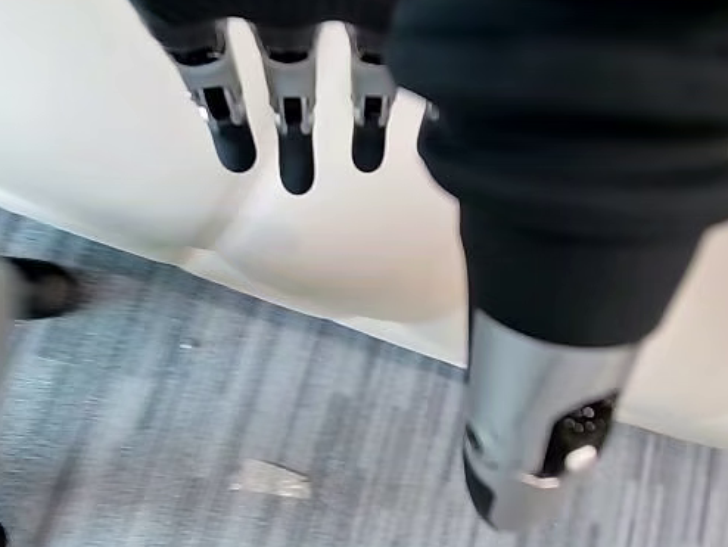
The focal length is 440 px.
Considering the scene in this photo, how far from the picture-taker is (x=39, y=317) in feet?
1.684

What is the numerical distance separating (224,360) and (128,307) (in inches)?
5.60

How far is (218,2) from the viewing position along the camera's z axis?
0.213ft

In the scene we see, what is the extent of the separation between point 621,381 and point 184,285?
59.0 centimetres

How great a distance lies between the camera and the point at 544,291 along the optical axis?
0.201 feet

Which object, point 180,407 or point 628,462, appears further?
point 628,462

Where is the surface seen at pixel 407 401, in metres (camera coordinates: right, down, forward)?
(0.071, 0.212, 0.752)

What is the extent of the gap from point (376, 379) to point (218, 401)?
0.815ft

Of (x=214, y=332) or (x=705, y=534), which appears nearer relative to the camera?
(x=214, y=332)

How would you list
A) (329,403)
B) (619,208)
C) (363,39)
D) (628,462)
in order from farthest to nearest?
1. (628,462)
2. (329,403)
3. (363,39)
4. (619,208)

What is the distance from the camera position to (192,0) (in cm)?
6.5

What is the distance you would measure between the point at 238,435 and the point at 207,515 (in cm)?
10.5

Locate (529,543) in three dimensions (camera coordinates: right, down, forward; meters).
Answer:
(0.314, 0.512, 0.879)

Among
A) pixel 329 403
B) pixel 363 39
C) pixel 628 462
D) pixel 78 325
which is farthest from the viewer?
pixel 628 462

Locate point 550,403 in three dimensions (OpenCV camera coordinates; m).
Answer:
(0.029, 0.020, 0.071)

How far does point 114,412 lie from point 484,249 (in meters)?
0.612

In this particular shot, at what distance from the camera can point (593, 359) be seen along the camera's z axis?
0.065 meters

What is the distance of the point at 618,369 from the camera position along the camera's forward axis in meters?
0.067

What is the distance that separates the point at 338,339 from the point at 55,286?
382 millimetres

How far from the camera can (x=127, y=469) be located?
0.554 m

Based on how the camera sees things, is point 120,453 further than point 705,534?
No

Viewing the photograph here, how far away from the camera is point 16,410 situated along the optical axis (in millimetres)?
502

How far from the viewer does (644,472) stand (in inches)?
42.07
